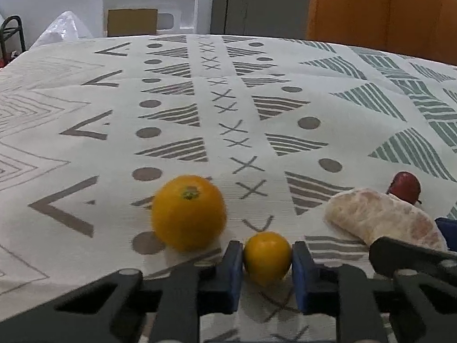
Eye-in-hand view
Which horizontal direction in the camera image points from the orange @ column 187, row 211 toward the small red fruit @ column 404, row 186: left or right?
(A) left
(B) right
(B) right
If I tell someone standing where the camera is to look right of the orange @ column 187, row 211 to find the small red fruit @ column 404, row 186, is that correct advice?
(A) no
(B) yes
(B) yes
